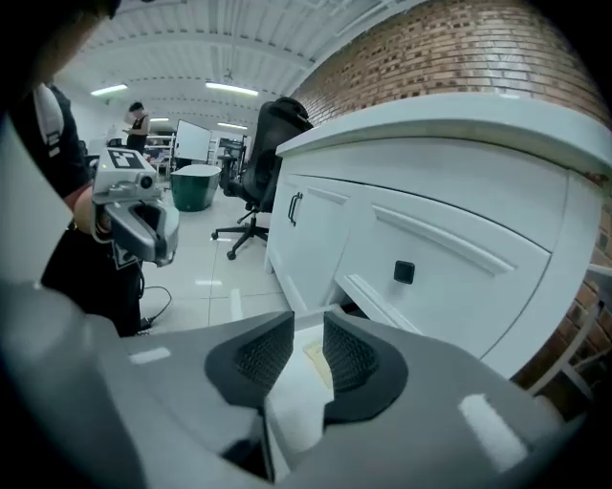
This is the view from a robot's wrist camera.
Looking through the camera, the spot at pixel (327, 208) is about 36.7 cm away.
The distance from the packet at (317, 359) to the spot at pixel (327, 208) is 36.3 cm.
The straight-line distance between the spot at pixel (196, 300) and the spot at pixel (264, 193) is 78.7 cm.
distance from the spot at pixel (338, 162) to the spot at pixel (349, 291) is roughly 30.5 cm
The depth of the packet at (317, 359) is 26.6 cm.
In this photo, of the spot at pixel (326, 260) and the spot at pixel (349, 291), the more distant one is the spot at pixel (326, 260).
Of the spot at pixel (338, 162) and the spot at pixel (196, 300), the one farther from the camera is the spot at pixel (196, 300).
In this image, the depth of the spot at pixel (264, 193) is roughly 94.4 cm.
